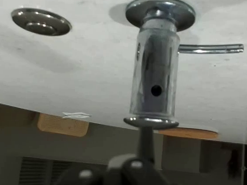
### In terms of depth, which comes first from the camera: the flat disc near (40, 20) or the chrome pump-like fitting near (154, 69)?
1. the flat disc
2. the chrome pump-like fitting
2. the chrome pump-like fitting

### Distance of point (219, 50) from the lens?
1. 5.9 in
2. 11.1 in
2. 11.1 in

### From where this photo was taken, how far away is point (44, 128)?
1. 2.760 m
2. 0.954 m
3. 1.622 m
1. 2.760 m

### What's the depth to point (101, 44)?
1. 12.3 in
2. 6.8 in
1. 12.3 in

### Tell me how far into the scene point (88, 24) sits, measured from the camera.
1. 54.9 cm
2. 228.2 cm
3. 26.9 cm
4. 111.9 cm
3. 26.9 cm

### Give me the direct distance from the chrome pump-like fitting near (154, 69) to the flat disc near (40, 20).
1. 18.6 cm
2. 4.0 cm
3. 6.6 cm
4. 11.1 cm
4. 11.1 cm

